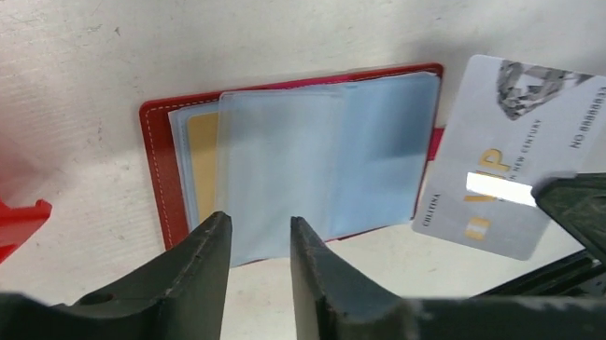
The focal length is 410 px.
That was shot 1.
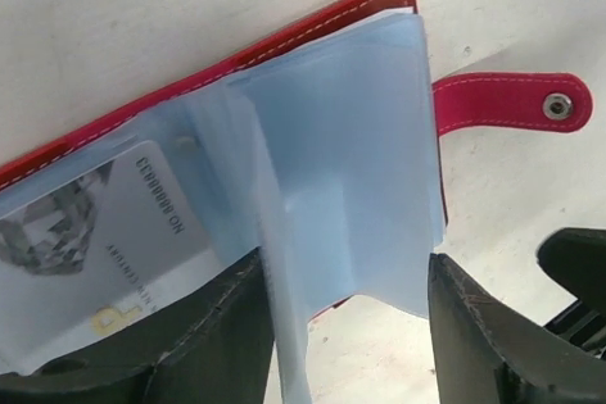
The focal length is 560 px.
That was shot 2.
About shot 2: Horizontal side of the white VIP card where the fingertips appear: right
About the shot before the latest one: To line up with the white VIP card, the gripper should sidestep right.
